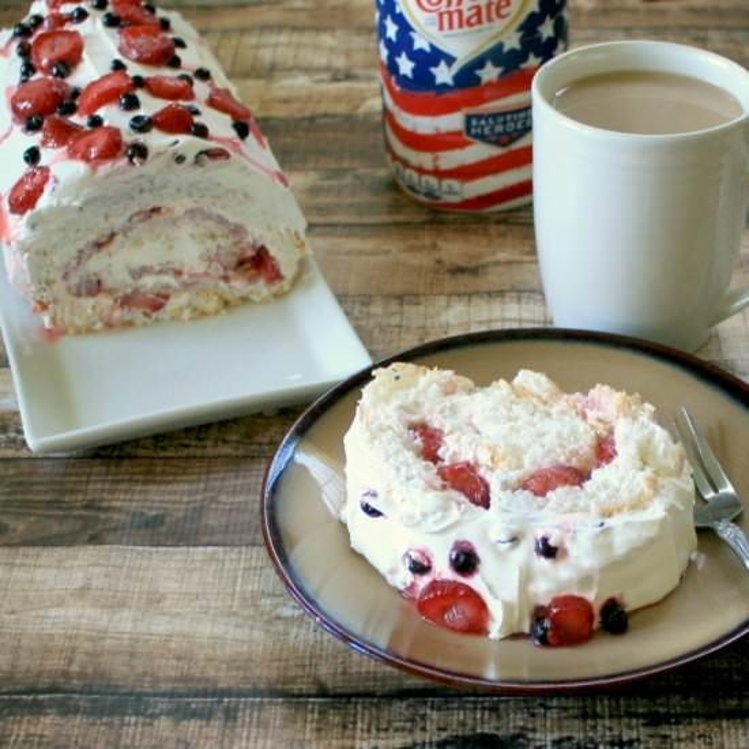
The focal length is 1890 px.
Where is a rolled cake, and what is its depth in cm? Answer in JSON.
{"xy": [515, 503], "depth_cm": 66.1}
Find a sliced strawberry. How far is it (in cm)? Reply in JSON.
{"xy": [454, 606], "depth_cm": 66.1}
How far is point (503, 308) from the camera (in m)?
0.89
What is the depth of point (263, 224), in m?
0.93
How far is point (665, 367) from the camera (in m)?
0.77
